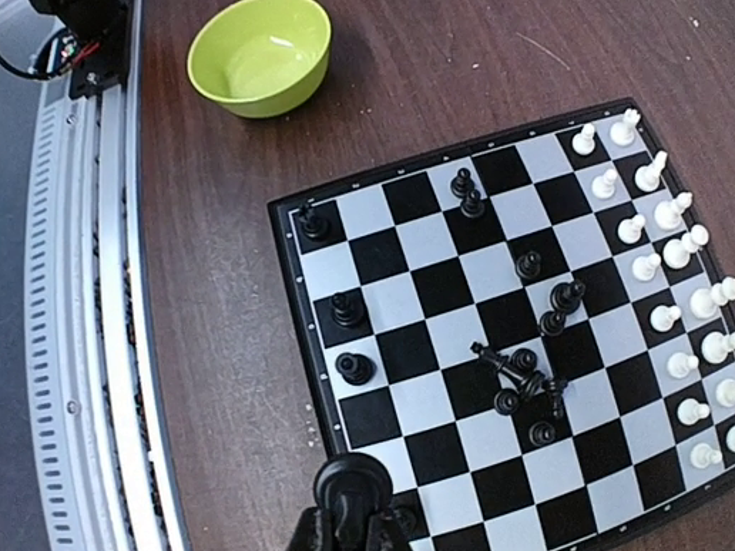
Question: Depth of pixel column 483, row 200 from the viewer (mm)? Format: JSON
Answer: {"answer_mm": 303}

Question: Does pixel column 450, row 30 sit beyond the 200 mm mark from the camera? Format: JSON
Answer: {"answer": true}

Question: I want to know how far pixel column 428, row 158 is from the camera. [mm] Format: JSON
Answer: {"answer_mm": 317}

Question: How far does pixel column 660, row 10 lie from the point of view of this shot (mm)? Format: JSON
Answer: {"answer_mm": 349}

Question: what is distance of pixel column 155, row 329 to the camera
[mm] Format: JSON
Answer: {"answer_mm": 326}

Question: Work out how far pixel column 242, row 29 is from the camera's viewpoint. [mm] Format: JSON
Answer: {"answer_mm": 355}

